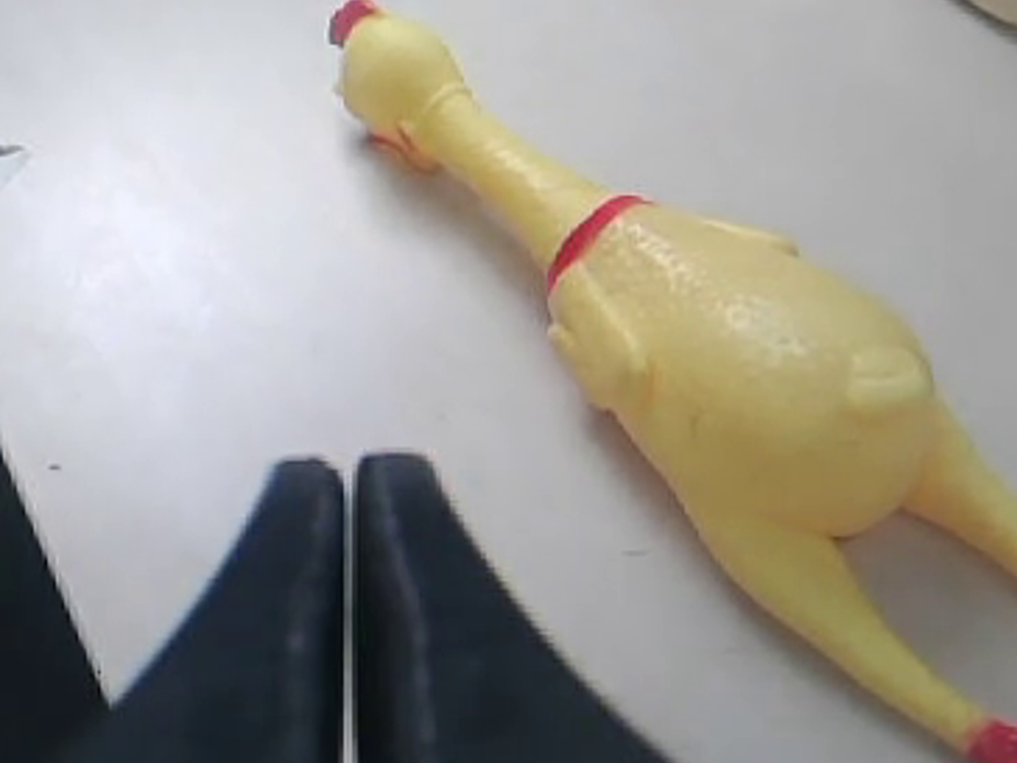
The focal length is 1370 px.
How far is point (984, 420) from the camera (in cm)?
45.8
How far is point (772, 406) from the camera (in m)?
0.391
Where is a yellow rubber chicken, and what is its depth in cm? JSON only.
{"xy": [764, 384], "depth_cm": 39.5}
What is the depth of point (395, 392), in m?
0.482
